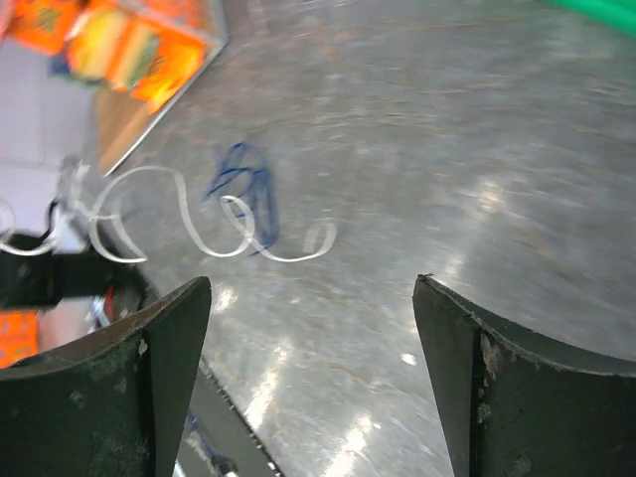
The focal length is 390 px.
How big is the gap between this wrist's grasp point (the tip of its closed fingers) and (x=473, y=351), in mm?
69

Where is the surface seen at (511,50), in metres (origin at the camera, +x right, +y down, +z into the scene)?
(0.099, -0.096, 0.195)

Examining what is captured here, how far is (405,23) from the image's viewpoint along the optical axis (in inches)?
9.28

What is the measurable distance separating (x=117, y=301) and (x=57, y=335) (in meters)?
0.311

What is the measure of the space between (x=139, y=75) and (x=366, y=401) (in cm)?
34.9

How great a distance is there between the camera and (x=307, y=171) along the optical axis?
289 millimetres

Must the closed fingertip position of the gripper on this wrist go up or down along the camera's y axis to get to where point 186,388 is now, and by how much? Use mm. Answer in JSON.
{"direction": "down", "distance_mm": 29}

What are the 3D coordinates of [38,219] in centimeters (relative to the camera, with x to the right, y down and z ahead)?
(-52.2, -3.8, 72.2)

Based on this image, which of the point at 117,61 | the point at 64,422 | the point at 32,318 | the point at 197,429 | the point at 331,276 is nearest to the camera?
the point at 64,422

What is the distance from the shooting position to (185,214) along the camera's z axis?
0.405m

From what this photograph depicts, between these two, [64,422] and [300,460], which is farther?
[300,460]

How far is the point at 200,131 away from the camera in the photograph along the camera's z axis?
38.9cm

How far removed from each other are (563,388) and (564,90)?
0.553ft

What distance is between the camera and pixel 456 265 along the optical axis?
0.697 ft

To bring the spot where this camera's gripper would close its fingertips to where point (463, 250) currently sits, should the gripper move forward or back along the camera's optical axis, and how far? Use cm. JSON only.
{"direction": "forward", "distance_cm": 6.0}

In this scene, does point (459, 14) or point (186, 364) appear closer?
point (186, 364)

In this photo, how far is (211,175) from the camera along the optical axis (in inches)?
14.77

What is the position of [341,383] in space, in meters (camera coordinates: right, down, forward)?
(0.017, 0.098, 0.264)

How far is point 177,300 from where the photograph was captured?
118 millimetres

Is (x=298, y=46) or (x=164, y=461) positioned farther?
(x=298, y=46)

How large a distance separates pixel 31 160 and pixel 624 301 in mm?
823

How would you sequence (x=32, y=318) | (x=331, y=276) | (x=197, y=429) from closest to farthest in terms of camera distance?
1. (x=331, y=276)
2. (x=197, y=429)
3. (x=32, y=318)

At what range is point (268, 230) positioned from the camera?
31.7cm

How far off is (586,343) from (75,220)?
0.686m

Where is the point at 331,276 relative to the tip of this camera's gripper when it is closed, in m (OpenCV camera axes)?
(0.013, 0.008, 0.122)

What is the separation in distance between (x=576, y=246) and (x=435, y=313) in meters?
0.096

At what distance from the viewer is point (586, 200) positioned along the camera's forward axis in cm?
17.3
